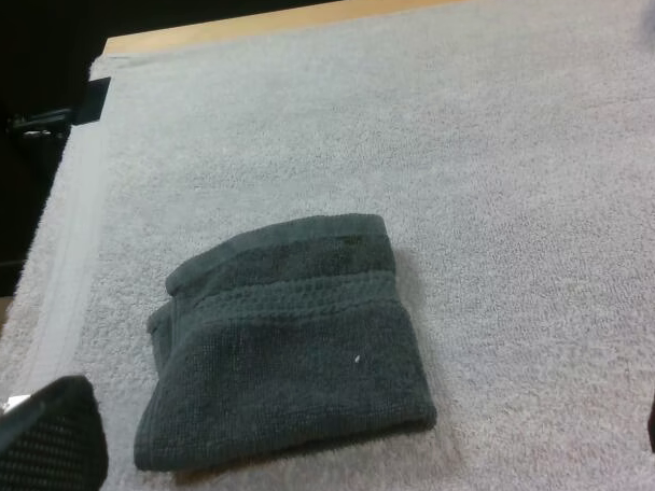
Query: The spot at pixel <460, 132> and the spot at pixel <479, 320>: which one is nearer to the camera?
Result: Of the spot at pixel <460, 132> and the spot at pixel <479, 320>, the lower depth value goes to the spot at pixel <479, 320>.
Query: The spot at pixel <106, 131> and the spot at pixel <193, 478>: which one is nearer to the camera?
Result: Of the spot at pixel <106, 131> and the spot at pixel <193, 478>, the lower depth value goes to the spot at pixel <193, 478>.
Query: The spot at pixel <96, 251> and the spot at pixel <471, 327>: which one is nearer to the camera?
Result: Of the spot at pixel <96, 251> and the spot at pixel <471, 327>, the lower depth value goes to the spot at pixel <471, 327>.
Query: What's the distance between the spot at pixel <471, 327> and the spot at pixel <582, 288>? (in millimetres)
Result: The spot at pixel <471, 327> and the spot at pixel <582, 288> are 75 millimetres apart.
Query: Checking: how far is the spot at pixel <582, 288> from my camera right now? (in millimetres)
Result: The estimated depth of the spot at pixel <582, 288> from the camera is 381 millimetres.
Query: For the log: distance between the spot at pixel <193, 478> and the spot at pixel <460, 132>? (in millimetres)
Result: The estimated distance from the spot at pixel <460, 132> to the spot at pixel <193, 478> is 305 millimetres.
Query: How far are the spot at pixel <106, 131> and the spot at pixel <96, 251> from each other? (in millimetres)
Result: The distance from the spot at pixel <106, 131> to the spot at pixel <96, 251> is 146 millimetres.
